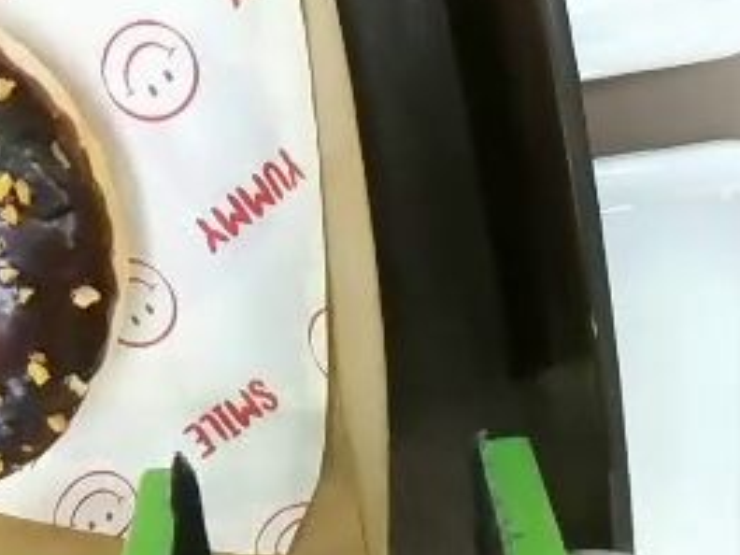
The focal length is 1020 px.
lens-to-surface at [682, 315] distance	40.6 centimeters
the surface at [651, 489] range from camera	43.2 centimeters
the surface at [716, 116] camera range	38.8 centimeters
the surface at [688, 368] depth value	41.4 centimeters
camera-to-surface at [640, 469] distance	42.5 centimeters
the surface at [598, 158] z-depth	39.3 centimeters
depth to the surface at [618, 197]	38.6 centimeters
